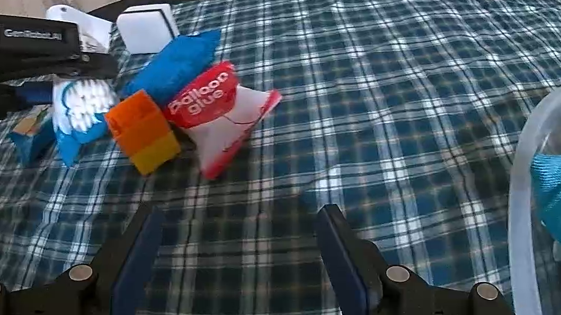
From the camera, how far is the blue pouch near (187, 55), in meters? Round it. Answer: approximately 0.27 m
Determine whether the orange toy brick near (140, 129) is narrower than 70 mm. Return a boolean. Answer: true
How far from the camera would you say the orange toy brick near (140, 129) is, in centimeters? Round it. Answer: approximately 19 cm
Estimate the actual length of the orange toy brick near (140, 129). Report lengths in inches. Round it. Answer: approximately 2 in
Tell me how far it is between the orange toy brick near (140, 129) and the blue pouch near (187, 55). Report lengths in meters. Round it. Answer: approximately 0.10 m
